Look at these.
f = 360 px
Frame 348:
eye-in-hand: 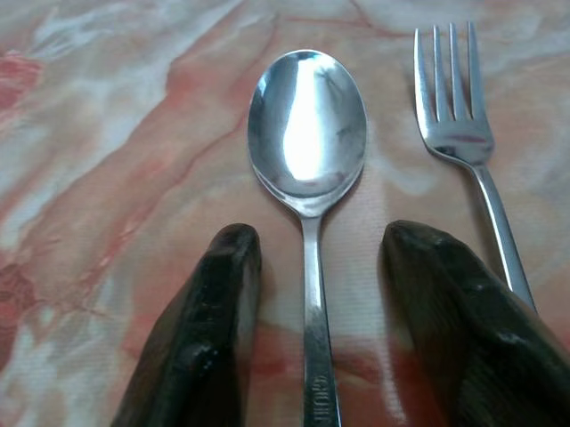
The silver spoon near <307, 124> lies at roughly 123 mm from the camera.
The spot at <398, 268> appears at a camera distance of 96 mm.
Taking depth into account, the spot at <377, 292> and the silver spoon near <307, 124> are 60 mm apart.
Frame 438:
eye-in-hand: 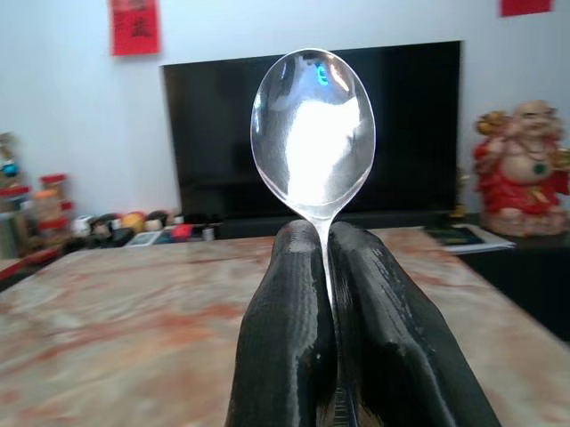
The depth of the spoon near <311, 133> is 116 mm.
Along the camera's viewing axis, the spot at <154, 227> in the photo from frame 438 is 1459 mm out.
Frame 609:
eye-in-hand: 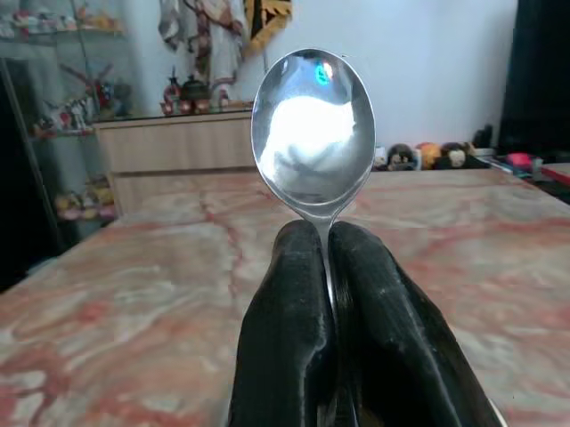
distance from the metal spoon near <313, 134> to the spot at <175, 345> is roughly 321 mm
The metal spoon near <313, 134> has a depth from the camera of 115 mm.
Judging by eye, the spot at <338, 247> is 85 mm from the camera.
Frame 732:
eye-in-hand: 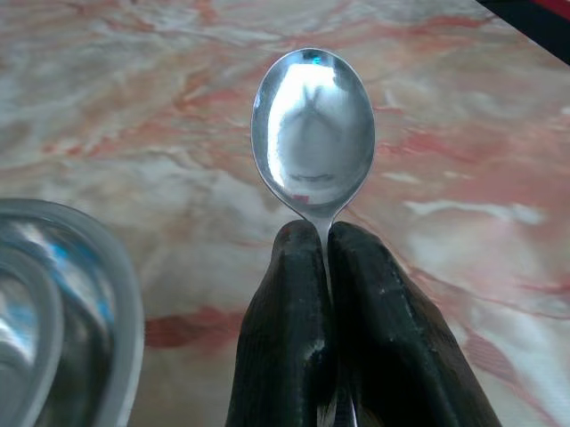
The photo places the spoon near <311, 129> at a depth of 118 mm.
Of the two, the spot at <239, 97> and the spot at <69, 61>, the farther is the spot at <69, 61>.
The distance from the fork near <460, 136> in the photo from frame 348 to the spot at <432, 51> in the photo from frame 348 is 46 mm.
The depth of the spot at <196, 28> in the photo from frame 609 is 1292 mm.
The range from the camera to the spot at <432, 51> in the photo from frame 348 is 141 mm.
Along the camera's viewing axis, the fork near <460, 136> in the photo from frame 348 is 117 mm out.
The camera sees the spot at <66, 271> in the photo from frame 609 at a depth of 537 mm.
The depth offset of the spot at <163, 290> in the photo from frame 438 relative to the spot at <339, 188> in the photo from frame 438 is 524 mm.
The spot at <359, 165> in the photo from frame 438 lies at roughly 115 mm from the camera.
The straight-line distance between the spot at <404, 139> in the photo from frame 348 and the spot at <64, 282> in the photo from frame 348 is 120 mm.
